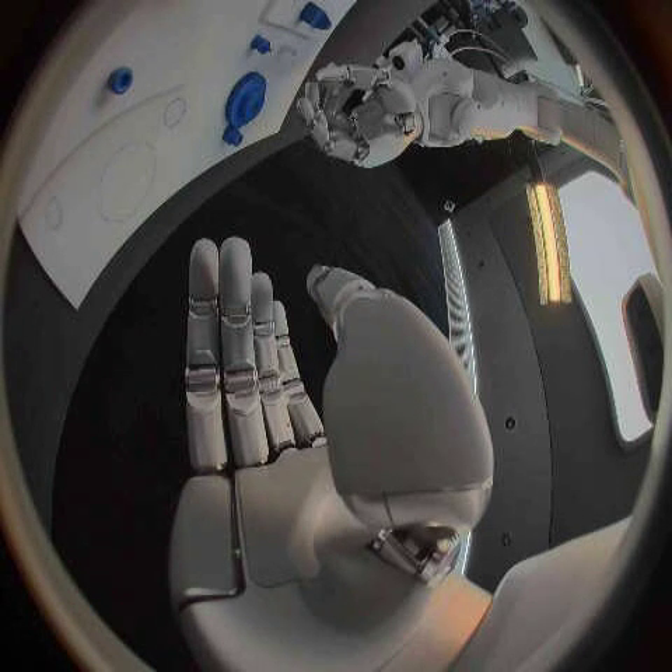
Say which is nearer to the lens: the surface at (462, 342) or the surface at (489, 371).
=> The surface at (489, 371).
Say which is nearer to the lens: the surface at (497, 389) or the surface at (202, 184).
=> The surface at (202, 184).
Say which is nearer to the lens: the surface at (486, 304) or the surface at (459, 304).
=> The surface at (486, 304).
